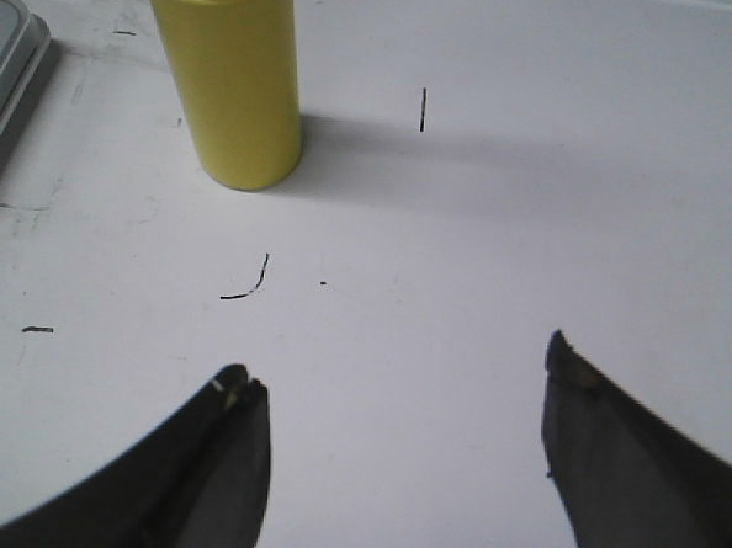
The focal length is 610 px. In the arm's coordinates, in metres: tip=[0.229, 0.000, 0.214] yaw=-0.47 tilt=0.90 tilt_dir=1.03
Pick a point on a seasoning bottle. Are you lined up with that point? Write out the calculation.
Seasoning bottle: pixel (228, 74)
Going straight down, the gripper lands at: (372, 521)
Offset right in the picture ≈ -0.070 m
Offset up in the picture ≈ 0.178 m
Picture right, in the arm's axes = (cos(yaw), sin(yaw)) = (cos(-0.47), sin(-0.47)) = (0.892, -0.453)
Picture up, in the arm's axes = (-sin(yaw), cos(yaw)) = (0.453, 0.892)
Move = offset right × picture right + offset up × picture up = -0.070 × (0.892, -0.453) + 0.178 × (0.453, 0.892) = (0.018, 0.190) m
New position = tip + move = (0.229, 0.000) + (0.018, 0.190) = (0.247, 0.190) m
Length of the move = √(0.018² + 0.190²) = 0.191 m
Lined up (within 0.02 m)? 0.191 ≥ 0.02, so no
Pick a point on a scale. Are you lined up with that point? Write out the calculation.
Scale: pixel (19, 60)
Going straight down, the gripper lands at: (372, 521)
Offset right in the picture ≈ -0.210 m
Offset up in the picture ≈ 0.245 m
Picture right, in the arm's axes = (cos(yaw), sin(yaw)) = (cos(-0.47), sin(-0.47)) = (0.892, -0.453)
Picture up, in the arm's axes = (-sin(yaw), cos(yaw)) = (0.453, 0.892)
Move = offset right × picture right + offset up × picture up = -0.210 × (0.892, -0.453) + 0.245 × (0.453, 0.892) = (-0.076, 0.314) m
New position = tip + move = (0.229, 0.000) + (-0.076, 0.314) = (0.153, 0.314) m
Length of the move = √((-0.076)² + 0.314²) = 0.323 m
Lined up (within 0.02 m)? 0.323 ≥ 0.02, so no
